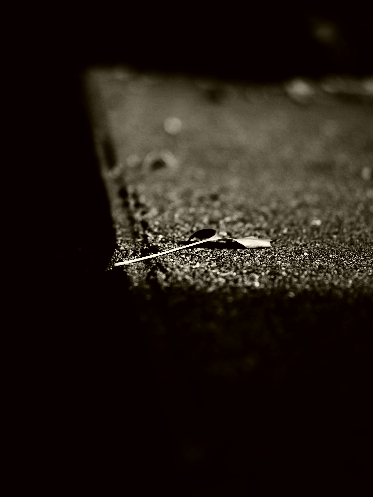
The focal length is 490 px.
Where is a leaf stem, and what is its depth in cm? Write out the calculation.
Pixel: (168, 251)
Edge pixels: (114, 265), (223, 237)
Span in pixels = sqrt((223 - 114)^2 + (265 - 237)^2) = 113 px
Real span ≈ 5.0 cm
Depth = focal length * real span / span in pixels = 490 * 5.0 / 113 = 21.7 cm
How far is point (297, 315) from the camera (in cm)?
19.3
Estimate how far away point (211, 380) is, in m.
0.170
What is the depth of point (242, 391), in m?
0.168
